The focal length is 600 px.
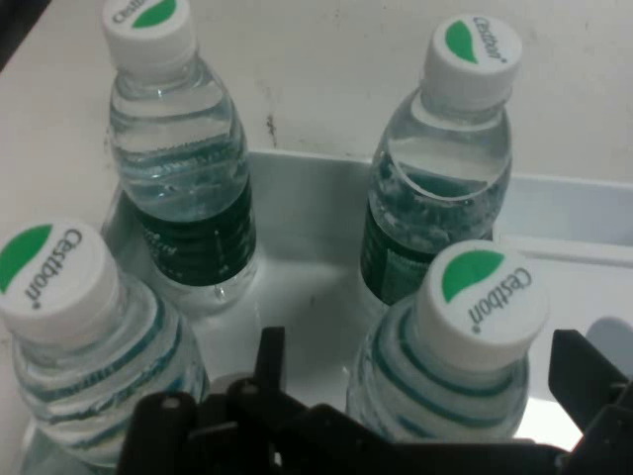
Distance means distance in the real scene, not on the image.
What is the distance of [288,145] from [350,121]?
53mm

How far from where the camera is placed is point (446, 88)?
210mm

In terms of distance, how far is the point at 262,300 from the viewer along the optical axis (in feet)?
1.18

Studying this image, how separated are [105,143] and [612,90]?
0.39 metres

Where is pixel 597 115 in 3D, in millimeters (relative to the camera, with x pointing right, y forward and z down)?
(214, 460, -93)

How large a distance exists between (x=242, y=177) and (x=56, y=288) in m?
0.14

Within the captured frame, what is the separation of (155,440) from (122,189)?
0.21 meters

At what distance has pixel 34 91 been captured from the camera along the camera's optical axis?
45.8 cm

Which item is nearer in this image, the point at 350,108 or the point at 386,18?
the point at 350,108

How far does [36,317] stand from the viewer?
149 millimetres

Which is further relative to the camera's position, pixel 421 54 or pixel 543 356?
pixel 421 54

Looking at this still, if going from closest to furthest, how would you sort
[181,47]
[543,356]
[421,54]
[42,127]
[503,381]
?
[503,381] < [181,47] < [543,356] < [42,127] < [421,54]

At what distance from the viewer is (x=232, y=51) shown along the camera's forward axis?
48.9cm

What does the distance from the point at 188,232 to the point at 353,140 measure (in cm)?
19.2

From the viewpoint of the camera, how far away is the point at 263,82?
47.0 cm

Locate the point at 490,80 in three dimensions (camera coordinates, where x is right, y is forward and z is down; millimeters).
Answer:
(58, 202, -52)

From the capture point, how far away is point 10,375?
0.33m

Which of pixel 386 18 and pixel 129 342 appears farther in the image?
pixel 386 18

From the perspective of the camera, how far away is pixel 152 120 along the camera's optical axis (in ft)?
0.79

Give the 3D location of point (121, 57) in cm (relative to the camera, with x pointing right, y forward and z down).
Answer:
(-7.0, 21.6, -6.4)

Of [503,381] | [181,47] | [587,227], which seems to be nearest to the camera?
[503,381]

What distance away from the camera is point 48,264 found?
15.4cm

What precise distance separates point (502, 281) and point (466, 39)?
9.3cm
